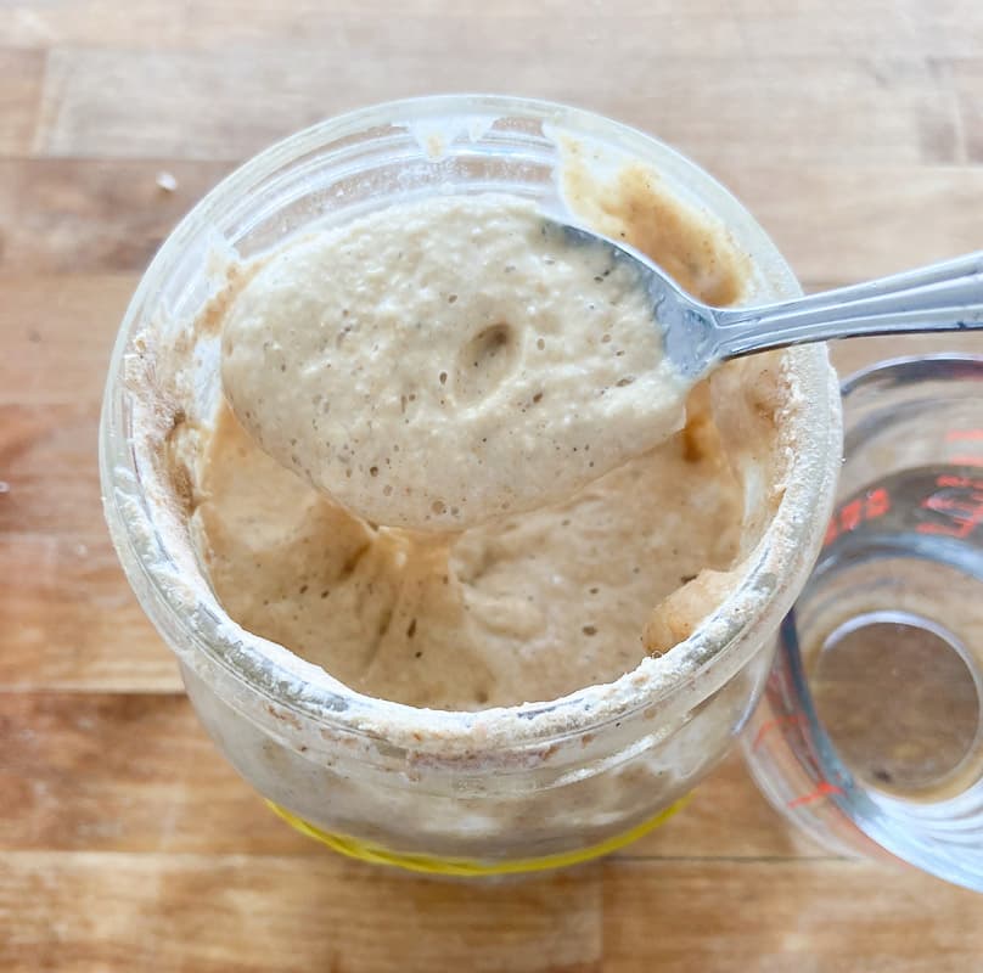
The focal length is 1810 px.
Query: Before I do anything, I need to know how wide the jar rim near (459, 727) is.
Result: 99 mm.
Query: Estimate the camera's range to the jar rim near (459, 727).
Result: 239 mm.
